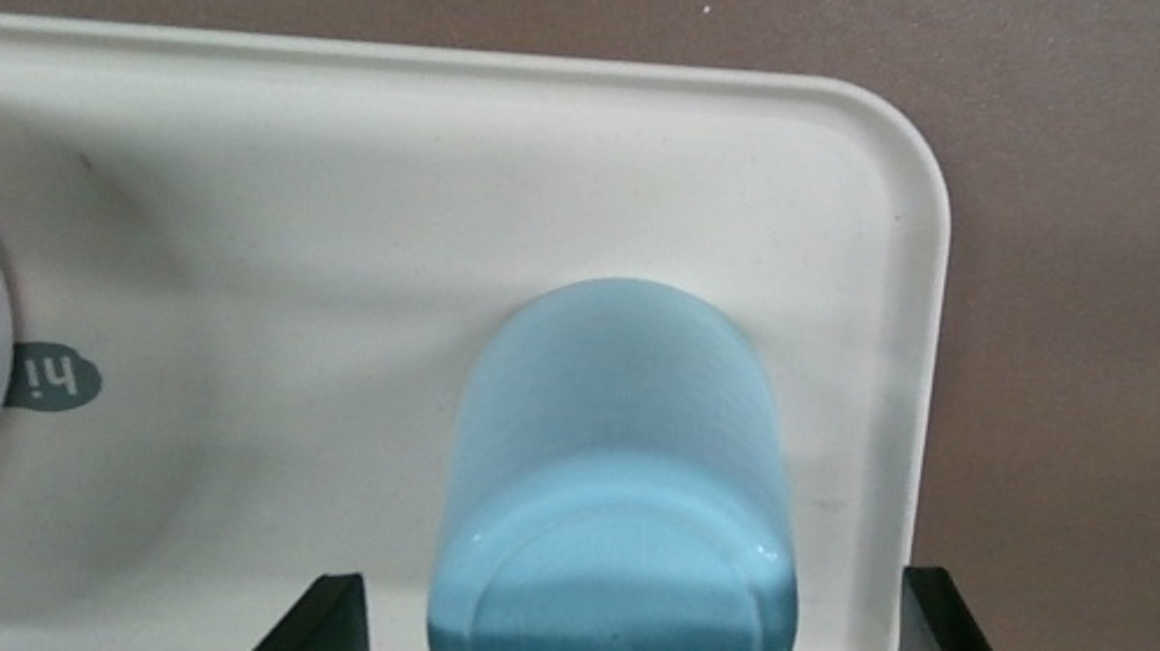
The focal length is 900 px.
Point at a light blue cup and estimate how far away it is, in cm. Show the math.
Location: (614, 552)
Edges: (440, 533), (791, 533)
Apparent span = 791 − 440 = 351 px
Physical span ≈ 5.2 cm
Distance = focal length × physical span / apparent span = 900 × 5.2 / 351 = 13.3 cm
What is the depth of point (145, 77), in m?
0.188
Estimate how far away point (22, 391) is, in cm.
19.6
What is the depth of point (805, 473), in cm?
21.7
